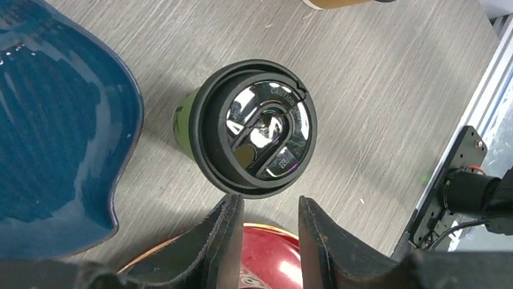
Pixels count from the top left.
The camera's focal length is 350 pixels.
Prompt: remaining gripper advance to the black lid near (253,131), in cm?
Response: 6 centimetres

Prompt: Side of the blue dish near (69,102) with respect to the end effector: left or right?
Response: left

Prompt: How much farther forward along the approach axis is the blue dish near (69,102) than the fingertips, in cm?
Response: 11 centimetres

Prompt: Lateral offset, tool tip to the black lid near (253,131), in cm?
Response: 1 centimetre to the left

